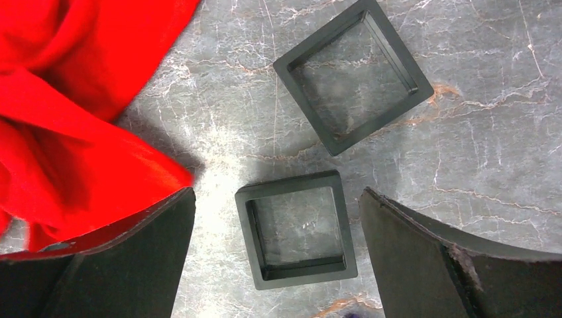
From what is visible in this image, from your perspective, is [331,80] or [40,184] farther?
[40,184]

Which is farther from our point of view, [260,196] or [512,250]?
[260,196]

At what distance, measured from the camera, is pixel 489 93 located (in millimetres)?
175

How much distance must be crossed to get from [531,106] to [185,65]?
0.224 m

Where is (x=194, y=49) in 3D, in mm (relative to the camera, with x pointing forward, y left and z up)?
(200, 60, 78)

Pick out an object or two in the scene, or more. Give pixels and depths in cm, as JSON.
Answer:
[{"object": "grey worktop", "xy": [464, 165], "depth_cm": 18.3}]

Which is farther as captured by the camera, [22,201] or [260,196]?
[22,201]

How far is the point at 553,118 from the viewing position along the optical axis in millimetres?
172

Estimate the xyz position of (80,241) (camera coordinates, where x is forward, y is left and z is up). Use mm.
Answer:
(78, 55, -23)

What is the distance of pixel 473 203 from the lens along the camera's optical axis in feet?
0.607

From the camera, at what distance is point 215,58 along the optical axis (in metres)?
0.198

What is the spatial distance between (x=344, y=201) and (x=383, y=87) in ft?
0.256

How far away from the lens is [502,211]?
0.600 ft

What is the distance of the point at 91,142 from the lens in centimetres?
21.0

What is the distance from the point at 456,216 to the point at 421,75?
0.097m

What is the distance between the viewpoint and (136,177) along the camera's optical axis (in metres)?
0.214

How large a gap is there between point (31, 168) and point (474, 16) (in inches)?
12.49

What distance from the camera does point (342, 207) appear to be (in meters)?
0.191
